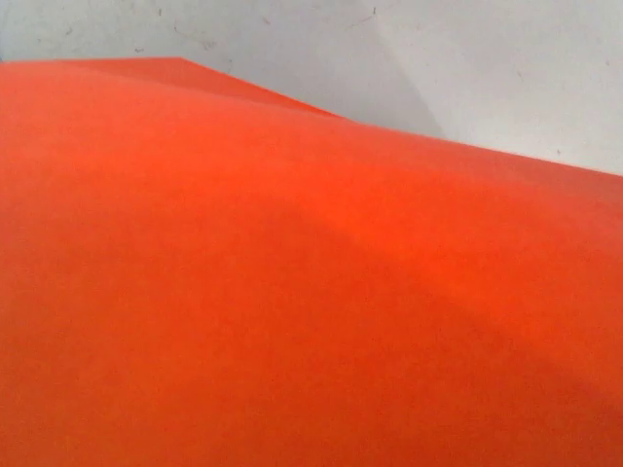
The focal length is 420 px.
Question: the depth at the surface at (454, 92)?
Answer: Approximately 12.7 inches.

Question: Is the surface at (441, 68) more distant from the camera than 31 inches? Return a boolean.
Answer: False

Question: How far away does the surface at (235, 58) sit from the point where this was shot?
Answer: About 13.2 inches.

